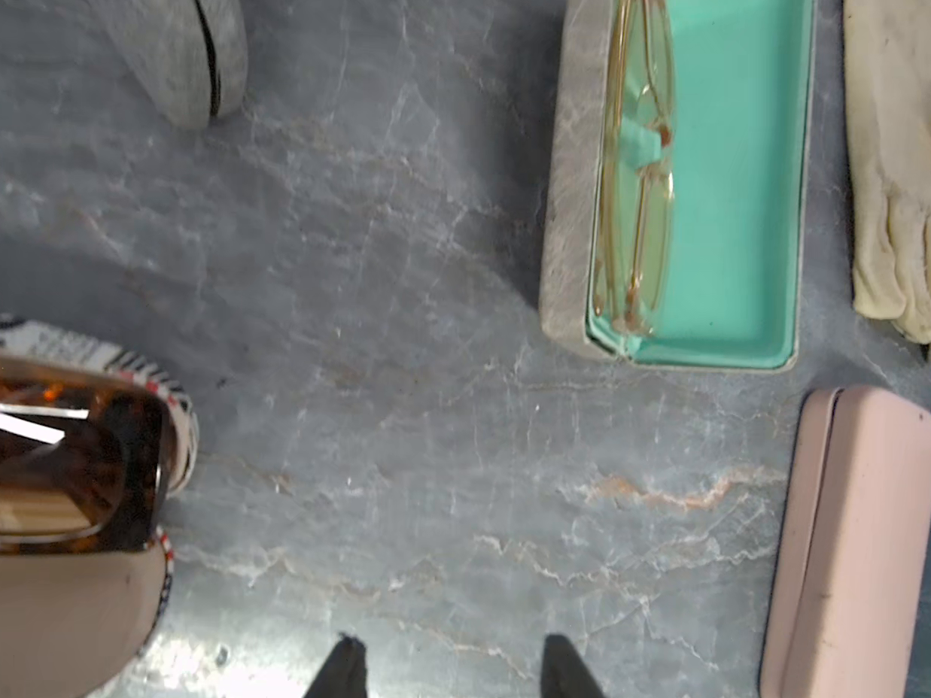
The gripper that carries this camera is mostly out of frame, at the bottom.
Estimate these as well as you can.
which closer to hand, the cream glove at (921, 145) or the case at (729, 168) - The case.
